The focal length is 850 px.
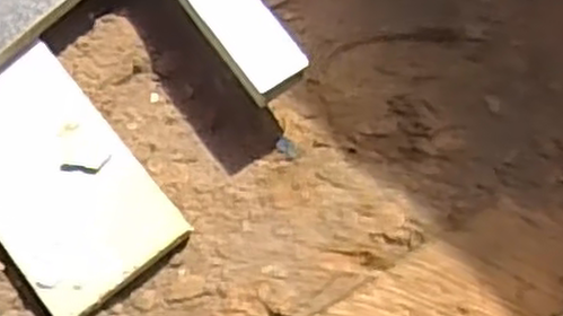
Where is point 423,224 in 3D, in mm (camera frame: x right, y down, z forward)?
(94, 44, 572)

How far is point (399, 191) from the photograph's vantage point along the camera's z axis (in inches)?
23.01

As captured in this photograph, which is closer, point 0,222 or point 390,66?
point 0,222

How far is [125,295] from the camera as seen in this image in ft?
1.845

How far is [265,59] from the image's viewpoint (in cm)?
55.2

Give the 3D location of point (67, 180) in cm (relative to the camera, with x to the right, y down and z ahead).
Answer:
(-14.3, 1.5, 56.4)

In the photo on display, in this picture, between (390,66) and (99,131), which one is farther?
(390,66)

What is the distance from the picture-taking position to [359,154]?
598mm

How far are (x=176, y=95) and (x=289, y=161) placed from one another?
9.4 cm

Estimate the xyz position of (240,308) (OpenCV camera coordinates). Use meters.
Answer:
(-0.027, 0.097, 0.557)

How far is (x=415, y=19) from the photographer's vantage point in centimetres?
64.1

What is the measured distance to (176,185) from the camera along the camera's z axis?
1.931ft

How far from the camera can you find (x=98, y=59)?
23.79 inches

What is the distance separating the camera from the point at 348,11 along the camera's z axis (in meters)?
0.639

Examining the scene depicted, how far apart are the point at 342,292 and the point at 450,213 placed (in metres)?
0.090

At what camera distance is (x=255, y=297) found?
0.560m

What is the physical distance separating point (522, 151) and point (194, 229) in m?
0.235

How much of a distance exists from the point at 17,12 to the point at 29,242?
0.520 ft

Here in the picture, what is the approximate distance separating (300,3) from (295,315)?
0.230 meters

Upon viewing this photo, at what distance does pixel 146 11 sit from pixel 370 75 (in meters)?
0.172
